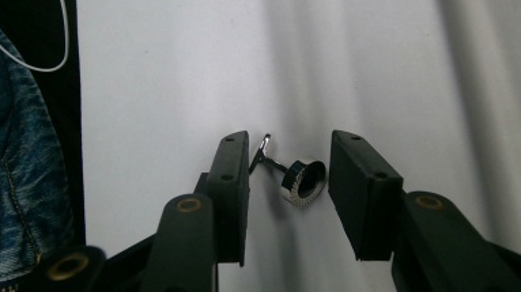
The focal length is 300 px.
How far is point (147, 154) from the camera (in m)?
0.12
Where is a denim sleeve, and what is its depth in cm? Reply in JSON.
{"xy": [23, 209], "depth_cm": 16.8}
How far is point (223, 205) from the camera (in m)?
0.07
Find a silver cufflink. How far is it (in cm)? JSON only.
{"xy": [304, 178], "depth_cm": 9.9}
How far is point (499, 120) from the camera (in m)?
0.12
